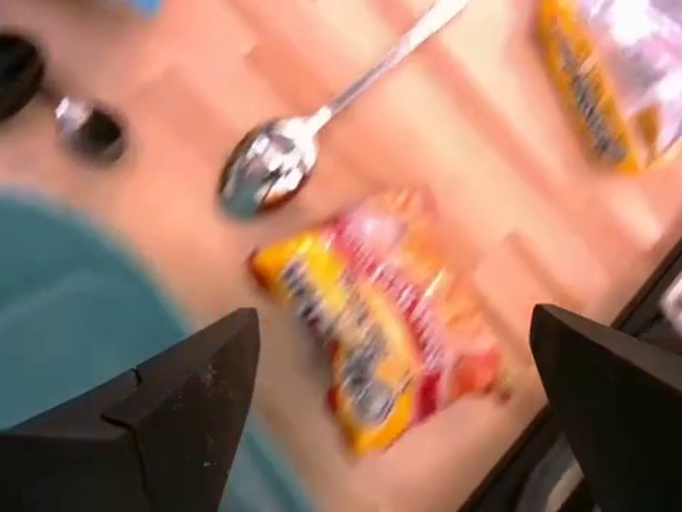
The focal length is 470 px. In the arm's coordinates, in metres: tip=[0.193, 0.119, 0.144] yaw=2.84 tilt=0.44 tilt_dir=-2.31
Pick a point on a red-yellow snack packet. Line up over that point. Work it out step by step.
Red-yellow snack packet: at (380, 334)
Spot straight below the gripper: (340, 304)
Gap right in the image ≈ 0.019 m
Gap up in the image ≈ -0.015 m
Image right, in the arm's axes = (cos(yaw), sin(yaw)) = (cos(2.84), sin(2.84)) = (-0.955, 0.297)
Image up, in the arm's axes = (-sin(yaw), cos(yaw)) = (-0.297, -0.955)
Move = gap right · image right + gap up · image up = 0.019 · (-0.955, 0.297) + (-0.015) · (-0.297, -0.955) = (-0.014, 0.020) m
New position = tip + move = (0.193, 0.119) + (-0.014, 0.020) = (0.179, 0.139) m
Length of the move = √((-0.014)² + 0.020²) = 0.024 m
Already lined up (within 0.02 m)? 0.024 ≥ 0.02, so no
